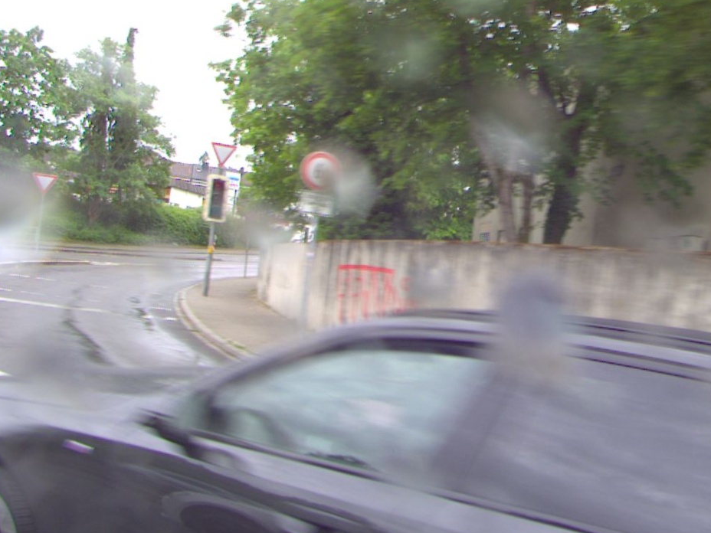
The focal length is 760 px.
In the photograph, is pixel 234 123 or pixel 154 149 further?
pixel 154 149

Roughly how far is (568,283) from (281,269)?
12.0 meters

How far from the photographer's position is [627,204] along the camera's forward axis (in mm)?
19900

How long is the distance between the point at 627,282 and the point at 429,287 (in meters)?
3.62

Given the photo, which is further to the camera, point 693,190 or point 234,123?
point 234,123

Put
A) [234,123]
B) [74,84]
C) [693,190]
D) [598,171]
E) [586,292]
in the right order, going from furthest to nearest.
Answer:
[74,84] > [234,123] > [598,171] > [693,190] > [586,292]

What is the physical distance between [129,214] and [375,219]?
47100mm

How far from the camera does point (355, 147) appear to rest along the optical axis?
790 inches

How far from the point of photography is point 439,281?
11.4 metres

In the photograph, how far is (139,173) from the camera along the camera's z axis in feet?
186

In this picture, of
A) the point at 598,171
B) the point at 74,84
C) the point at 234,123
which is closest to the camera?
the point at 598,171

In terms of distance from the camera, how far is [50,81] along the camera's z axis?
52.0 m

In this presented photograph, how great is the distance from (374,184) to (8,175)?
42.4 meters

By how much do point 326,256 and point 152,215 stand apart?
5033 cm

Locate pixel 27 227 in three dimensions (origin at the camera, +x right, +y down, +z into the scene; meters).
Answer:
(-22.33, -2.56, 56.13)

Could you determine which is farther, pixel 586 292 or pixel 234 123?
pixel 234 123

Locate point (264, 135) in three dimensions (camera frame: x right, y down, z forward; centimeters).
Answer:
(-283, -402, 2514)

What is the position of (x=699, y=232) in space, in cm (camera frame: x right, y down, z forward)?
(791, -78, 1658)

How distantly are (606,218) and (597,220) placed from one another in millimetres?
542

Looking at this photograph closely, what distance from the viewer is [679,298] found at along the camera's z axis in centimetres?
810

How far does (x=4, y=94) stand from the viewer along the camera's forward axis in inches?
1968

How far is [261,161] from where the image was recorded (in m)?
27.7

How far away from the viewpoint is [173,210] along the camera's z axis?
6641 cm
